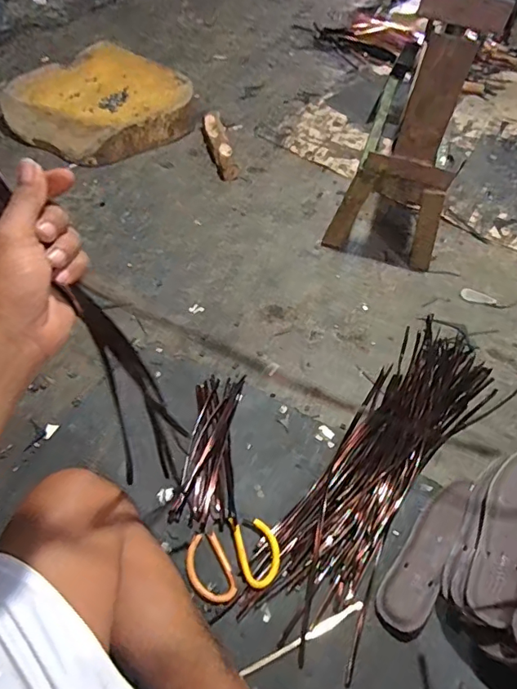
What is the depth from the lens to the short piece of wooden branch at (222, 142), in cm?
132.4
